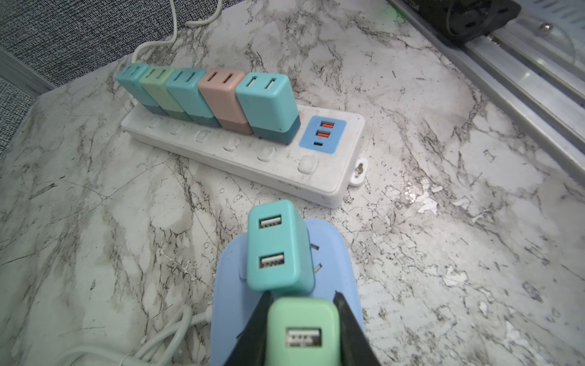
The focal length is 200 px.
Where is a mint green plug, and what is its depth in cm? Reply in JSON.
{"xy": [303, 336], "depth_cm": 6.6}
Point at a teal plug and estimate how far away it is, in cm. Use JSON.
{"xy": [265, 93], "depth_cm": 14.5}
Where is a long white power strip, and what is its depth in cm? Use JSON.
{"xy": [307, 173], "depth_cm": 16.0}
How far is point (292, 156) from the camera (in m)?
0.172
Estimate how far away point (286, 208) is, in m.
0.099
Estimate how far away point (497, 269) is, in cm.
13.4
